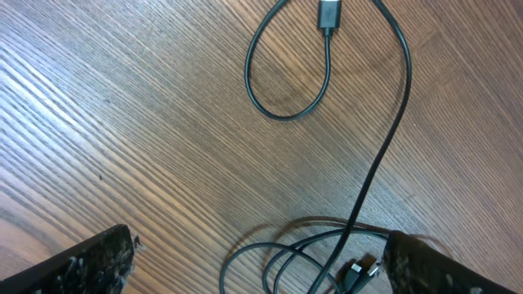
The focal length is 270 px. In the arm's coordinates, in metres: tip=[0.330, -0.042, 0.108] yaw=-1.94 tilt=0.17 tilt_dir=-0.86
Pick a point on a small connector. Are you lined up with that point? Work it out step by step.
Small connector: at (328, 11)
Where the gripper would land: (248, 144)
Offset right in the picture ≈ 0.053 m
Offset up in the picture ≈ 0.096 m
Picture right, in the arm's axes = (cos(yaw), sin(yaw)) = (cos(-1.94), sin(-1.94)) = (-0.361, -0.933)
Picture up, in the arm's axes = (-sin(yaw), cos(yaw)) = (0.933, -0.361)
Move = offset right · picture right + offset up · picture up = 0.053 · (-0.361, -0.933) + 0.096 · (0.933, -0.361) = (0.070, -0.084) m
Target = tip + move = (0.330, -0.042) + (0.070, -0.084) = (0.400, -0.126) m
Length of the move = √(0.070² + (-0.084)²) = 0.109 m
Lined up (within 0.02 m)? 0.109 ≥ 0.02, so no
